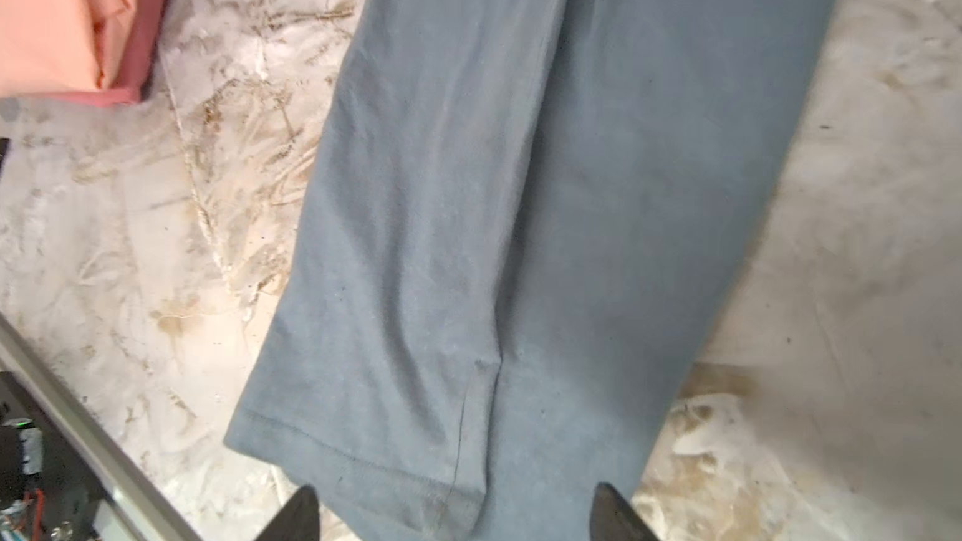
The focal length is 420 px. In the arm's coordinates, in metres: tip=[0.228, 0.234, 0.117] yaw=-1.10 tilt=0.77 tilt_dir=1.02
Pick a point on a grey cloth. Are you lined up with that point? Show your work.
Grey cloth: pixel (578, 64)
Where the gripper would land if lowered vertically: (554, 427)
Error right in the picture ≈ 0.019 m
Error up in the picture ≈ 0.153 m
Picture right, in the arm's axes = (cos(yaw), sin(yaw)) = (cos(-1.10), sin(-1.10)) = (0.454, -0.891)
Picture up, in the arm's axes = (-sin(yaw), cos(yaw)) = (0.891, 0.454)
Move = error right · picture right + error up · picture up = 0.019 · (0.454, -0.891) + 0.153 · (0.891, 0.454) = (0.145, 0.053) m
Target = tip + move = (0.228, 0.234) + (0.145, 0.053) = (0.373, 0.287) m
Distance to move = √(0.145² + 0.053²) = 0.154 m
Lined up (within 0.02 m)? 0.154 ≥ 0.02, so no
